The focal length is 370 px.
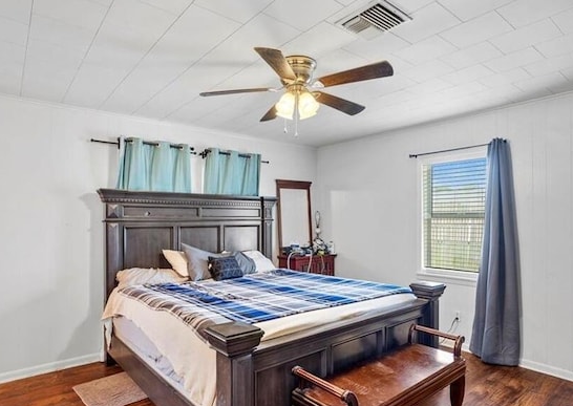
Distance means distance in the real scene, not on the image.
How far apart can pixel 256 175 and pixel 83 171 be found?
208cm

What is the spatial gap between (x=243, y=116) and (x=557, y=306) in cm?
360

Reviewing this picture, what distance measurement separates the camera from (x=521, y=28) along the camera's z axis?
2.26 metres

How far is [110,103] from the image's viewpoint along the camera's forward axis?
3.61 metres

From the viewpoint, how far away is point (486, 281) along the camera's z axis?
376 centimetres

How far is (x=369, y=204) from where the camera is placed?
508 cm

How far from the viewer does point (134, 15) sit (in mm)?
2056

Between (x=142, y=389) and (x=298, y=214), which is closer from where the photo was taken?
(x=142, y=389)

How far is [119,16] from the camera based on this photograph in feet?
6.79

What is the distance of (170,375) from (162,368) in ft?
0.48

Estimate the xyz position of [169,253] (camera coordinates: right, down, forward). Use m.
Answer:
(-1.27, 0.55, 3.96)

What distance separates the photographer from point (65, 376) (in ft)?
11.0

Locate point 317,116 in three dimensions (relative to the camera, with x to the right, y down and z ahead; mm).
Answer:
(346, -963, 4163)

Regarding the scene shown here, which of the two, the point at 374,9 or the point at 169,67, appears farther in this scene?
the point at 169,67

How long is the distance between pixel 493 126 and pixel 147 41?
342 centimetres

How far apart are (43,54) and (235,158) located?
2.48 metres

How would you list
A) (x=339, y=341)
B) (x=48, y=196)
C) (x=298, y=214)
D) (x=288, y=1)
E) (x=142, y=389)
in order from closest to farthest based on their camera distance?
(x=288, y=1), (x=339, y=341), (x=142, y=389), (x=48, y=196), (x=298, y=214)

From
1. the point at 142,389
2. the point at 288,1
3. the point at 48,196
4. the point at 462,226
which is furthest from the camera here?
the point at 462,226

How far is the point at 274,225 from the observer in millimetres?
5293

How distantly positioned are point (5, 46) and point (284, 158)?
3.58 metres

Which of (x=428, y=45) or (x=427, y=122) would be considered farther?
(x=427, y=122)

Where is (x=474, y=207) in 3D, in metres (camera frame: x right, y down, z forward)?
(2.11, 0.05, 4.14)

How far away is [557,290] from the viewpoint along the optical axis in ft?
11.2
